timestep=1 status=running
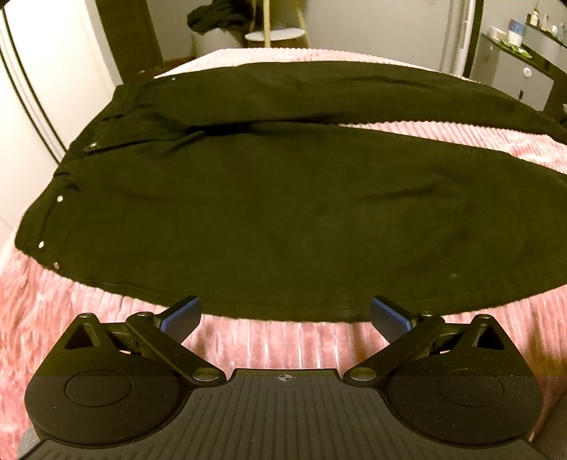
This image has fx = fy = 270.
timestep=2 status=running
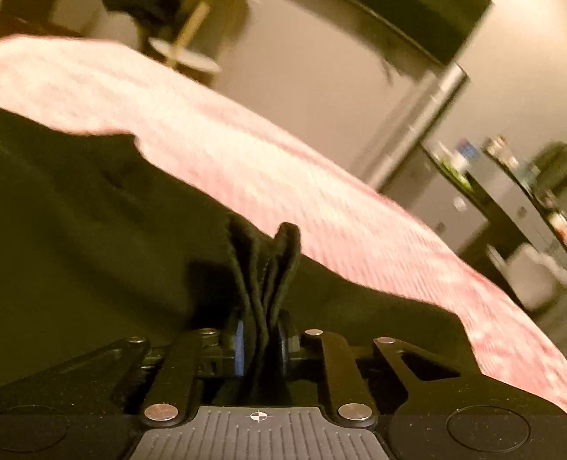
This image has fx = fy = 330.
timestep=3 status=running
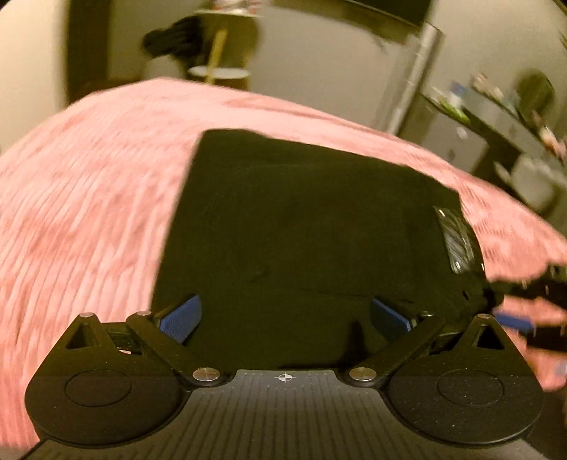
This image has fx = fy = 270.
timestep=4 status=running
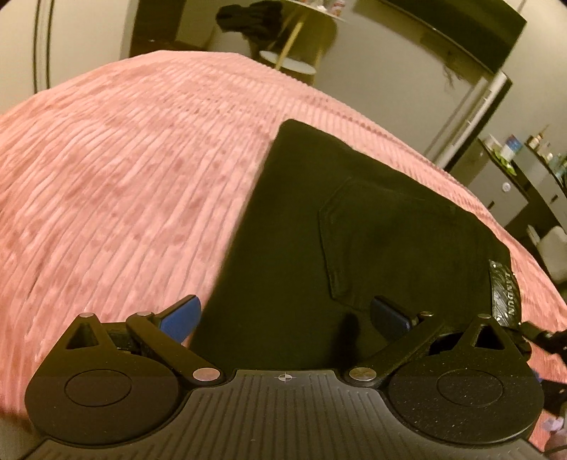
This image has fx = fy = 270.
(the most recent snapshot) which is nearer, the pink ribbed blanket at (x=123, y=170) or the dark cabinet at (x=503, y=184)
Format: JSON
{"estimate": "pink ribbed blanket"}
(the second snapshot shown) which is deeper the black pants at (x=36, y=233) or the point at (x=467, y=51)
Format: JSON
{"estimate": "point at (x=467, y=51)"}
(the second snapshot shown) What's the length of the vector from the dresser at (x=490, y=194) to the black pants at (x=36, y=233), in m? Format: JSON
{"estimate_m": 1.888}
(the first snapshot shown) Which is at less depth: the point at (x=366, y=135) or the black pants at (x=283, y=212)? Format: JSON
{"estimate": "black pants at (x=283, y=212)"}
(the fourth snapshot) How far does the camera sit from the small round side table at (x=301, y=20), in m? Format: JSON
{"estimate_m": 1.185}
